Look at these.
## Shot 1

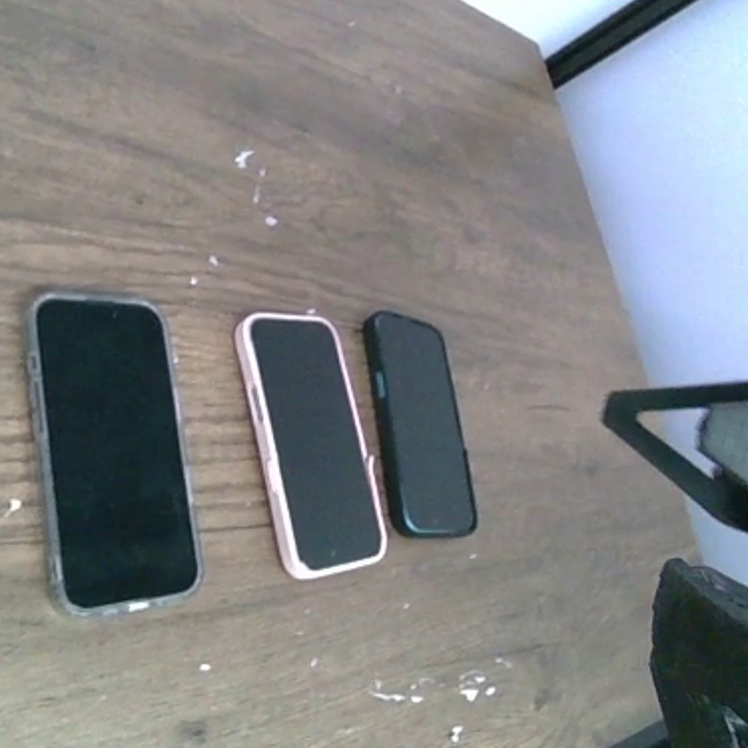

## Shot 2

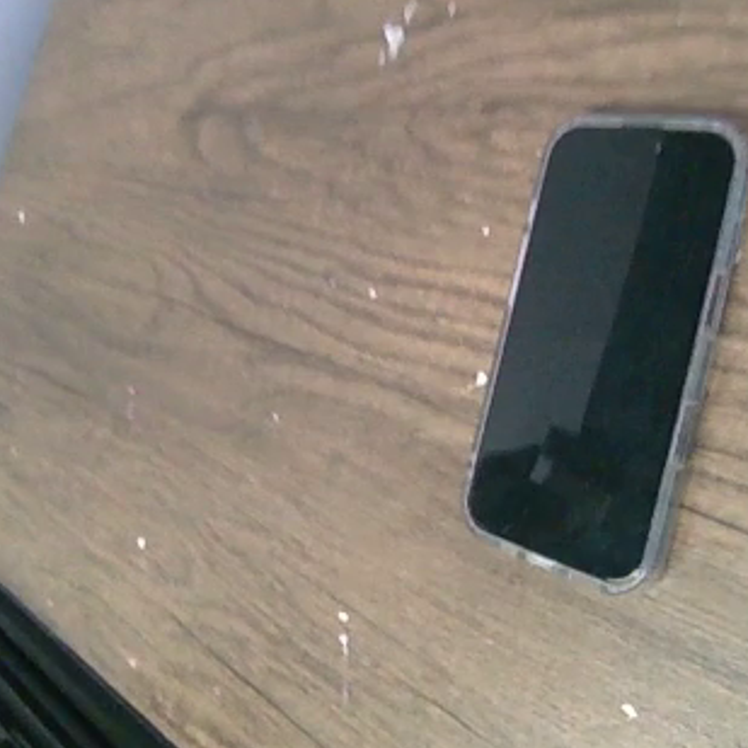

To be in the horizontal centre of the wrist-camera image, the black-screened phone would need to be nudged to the left.
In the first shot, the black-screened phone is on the left.
